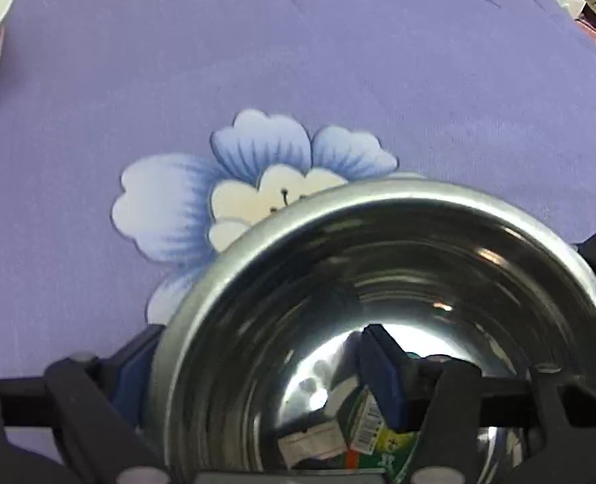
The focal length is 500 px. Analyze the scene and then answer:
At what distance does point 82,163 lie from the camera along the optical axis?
0.693 feet

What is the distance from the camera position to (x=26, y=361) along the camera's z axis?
16.3 centimetres

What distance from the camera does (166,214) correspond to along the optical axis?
0.670 feet

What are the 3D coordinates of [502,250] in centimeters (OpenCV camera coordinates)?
(6.1, 0.3, 14.2)

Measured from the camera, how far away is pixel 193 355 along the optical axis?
0.374ft

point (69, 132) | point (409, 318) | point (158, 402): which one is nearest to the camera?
point (158, 402)

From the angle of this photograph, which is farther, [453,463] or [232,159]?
[232,159]

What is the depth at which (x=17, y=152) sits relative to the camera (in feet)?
0.685

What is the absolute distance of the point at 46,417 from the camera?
84mm

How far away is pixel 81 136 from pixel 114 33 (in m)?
0.083

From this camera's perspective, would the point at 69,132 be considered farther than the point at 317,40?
No

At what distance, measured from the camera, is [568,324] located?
13.5cm

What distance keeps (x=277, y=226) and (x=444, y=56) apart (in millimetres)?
221

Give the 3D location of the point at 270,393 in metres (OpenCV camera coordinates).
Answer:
(-0.008, 0.046, 0.148)

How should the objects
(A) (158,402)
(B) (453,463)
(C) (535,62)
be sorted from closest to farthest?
(B) (453,463)
(A) (158,402)
(C) (535,62)

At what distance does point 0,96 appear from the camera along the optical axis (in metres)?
0.225

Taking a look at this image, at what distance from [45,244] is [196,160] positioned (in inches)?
3.01

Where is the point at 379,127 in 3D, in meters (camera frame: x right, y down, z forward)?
(0.041, -0.057, 0.247)

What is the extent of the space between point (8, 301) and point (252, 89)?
6.16 inches

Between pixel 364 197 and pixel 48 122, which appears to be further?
pixel 48 122

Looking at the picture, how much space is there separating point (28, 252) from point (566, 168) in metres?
0.274

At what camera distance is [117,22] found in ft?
0.878
